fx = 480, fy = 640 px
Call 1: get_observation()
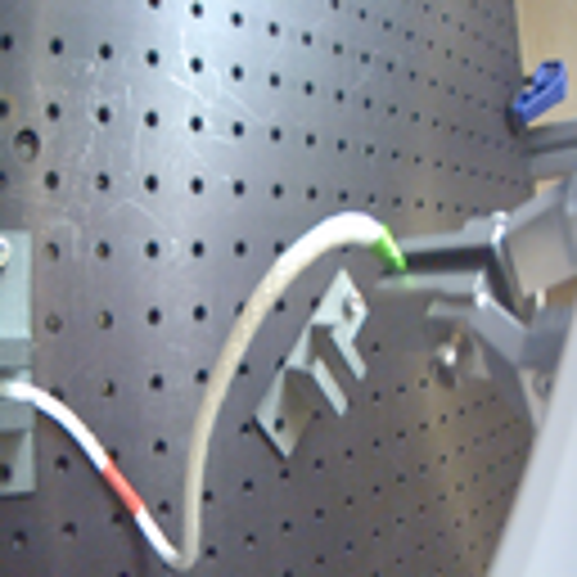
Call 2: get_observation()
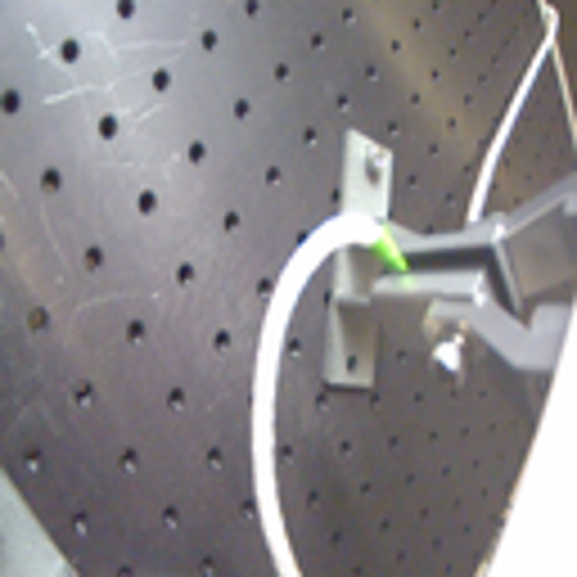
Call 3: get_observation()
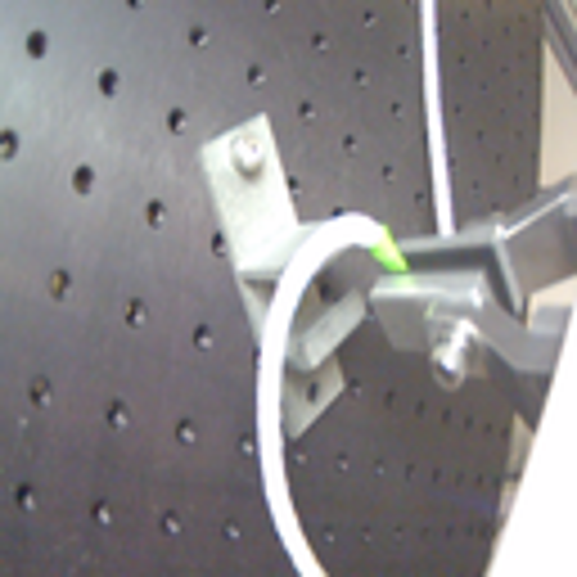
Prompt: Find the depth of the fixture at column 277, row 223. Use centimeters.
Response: 17.0 centimetres

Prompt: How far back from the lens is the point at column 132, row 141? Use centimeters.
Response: 14.0 centimetres

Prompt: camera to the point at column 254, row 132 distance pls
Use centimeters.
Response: 16.3 centimetres

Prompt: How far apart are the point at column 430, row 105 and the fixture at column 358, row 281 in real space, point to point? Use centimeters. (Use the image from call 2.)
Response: 9.7 centimetres

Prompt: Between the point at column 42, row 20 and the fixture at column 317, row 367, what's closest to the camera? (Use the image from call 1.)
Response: the point at column 42, row 20

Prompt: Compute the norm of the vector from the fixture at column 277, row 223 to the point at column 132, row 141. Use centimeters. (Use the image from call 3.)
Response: 5.6 centimetres

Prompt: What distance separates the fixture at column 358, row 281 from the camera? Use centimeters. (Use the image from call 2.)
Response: 21.5 centimetres

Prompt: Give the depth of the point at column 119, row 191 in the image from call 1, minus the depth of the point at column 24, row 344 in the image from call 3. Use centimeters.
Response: 9.1 centimetres

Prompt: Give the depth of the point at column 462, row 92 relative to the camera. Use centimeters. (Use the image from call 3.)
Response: 25.0 centimetres

